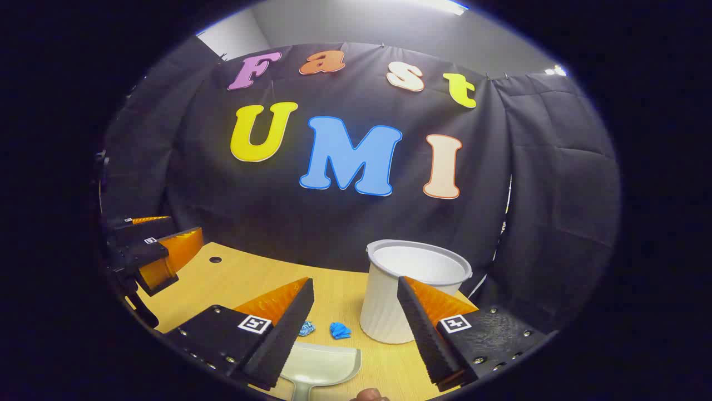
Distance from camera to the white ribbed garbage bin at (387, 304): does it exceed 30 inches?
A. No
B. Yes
A
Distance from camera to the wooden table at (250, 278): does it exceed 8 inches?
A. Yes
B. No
A
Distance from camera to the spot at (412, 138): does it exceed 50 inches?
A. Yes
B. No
B
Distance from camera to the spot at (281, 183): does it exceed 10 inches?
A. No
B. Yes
B
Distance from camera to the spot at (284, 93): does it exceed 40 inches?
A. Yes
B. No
B
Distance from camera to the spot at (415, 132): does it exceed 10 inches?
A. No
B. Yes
B
